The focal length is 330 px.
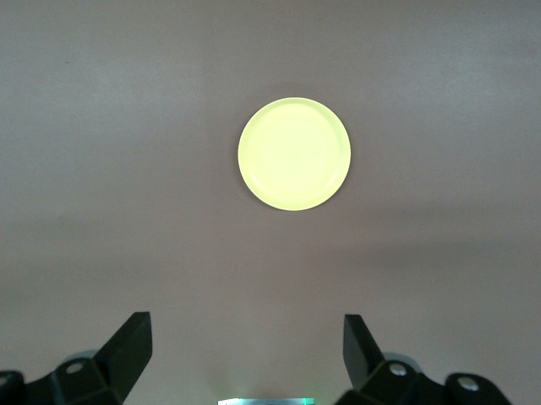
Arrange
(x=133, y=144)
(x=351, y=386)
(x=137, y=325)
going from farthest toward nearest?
(x=351, y=386)
(x=133, y=144)
(x=137, y=325)

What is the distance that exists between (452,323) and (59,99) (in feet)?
2.627

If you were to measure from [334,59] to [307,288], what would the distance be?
1.301ft

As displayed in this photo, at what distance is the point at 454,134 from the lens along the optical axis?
540 mm

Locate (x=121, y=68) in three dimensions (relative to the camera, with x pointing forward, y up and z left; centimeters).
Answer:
(52.7, 22.0, 24.6)

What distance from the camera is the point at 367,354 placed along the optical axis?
0.114 meters

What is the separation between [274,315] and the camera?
0.610m

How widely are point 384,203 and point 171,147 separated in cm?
37.6

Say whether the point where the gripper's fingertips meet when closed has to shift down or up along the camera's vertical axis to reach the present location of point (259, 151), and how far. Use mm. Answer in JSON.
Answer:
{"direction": "up", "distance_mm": 147}

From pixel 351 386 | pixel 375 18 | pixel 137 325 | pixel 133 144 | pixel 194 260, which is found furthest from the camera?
pixel 351 386

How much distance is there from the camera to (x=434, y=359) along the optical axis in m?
0.624

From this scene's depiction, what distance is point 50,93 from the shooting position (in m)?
0.536

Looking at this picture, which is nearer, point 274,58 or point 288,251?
point 274,58

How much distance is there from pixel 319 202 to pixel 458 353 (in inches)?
15.98

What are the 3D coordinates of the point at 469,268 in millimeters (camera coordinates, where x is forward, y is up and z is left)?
(586, -117, -356)

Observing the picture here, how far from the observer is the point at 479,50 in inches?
20.25

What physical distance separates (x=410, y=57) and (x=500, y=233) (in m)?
0.343

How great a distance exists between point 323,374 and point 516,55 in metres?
0.650

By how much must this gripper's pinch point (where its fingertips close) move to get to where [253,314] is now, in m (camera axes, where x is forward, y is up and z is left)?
(0.446, -0.147, 0.025)

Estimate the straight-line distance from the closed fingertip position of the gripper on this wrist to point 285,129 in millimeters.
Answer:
415

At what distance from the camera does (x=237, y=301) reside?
0.605 m

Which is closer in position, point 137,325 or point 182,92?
point 137,325

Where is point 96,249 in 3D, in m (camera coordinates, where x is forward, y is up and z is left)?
(0.588, -0.082, 0.318)

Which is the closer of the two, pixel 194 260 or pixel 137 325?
pixel 137 325

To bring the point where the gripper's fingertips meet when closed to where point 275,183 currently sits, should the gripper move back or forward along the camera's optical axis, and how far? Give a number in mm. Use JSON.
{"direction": "forward", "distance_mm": 391}

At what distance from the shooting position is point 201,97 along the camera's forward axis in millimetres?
534

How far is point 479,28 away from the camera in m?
0.508
